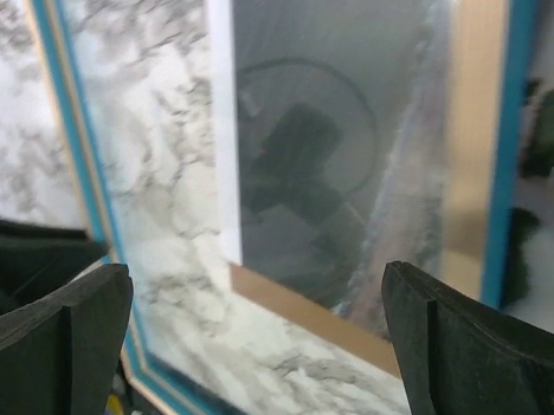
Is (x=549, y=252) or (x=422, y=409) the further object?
(x=549, y=252)

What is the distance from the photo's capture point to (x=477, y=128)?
151mm

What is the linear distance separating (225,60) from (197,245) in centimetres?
13.7

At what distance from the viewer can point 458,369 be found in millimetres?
91

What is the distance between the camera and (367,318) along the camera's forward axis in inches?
8.97

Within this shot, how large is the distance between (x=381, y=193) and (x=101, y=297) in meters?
0.121

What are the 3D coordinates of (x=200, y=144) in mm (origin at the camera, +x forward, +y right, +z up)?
(280, -46, 38)

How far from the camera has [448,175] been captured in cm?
17.3

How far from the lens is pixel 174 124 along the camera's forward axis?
29.0 centimetres

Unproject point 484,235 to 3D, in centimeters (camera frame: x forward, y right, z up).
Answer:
(16.0, 7.2, -1.0)

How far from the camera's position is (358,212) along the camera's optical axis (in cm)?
20.8

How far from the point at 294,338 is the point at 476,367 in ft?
0.684

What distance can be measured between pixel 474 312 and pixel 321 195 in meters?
0.127

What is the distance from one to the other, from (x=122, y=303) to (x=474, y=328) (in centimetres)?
9.8

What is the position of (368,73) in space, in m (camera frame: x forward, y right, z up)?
(0.182, 0.036, 0.052)

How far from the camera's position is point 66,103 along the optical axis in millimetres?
360

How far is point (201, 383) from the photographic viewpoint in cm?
39.8

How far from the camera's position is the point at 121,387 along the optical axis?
53.5cm

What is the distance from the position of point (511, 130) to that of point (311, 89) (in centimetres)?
8.4

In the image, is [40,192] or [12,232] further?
[40,192]

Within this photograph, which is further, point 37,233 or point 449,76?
point 37,233

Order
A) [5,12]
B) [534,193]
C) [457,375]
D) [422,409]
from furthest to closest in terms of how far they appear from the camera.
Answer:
[5,12] > [534,193] > [422,409] > [457,375]

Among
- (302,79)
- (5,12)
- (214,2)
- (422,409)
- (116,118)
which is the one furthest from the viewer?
(5,12)
